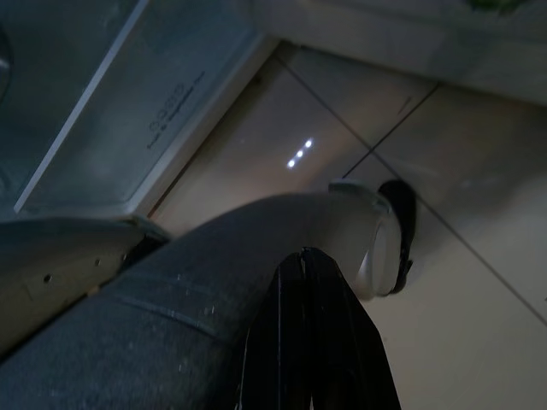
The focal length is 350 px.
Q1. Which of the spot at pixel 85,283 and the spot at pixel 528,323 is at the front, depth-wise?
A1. the spot at pixel 85,283

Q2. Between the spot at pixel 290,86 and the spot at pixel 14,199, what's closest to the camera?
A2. the spot at pixel 14,199

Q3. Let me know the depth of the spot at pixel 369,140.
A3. ~0.584 meters

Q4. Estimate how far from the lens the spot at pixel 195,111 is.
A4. ~0.649 meters

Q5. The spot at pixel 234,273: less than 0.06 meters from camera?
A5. no

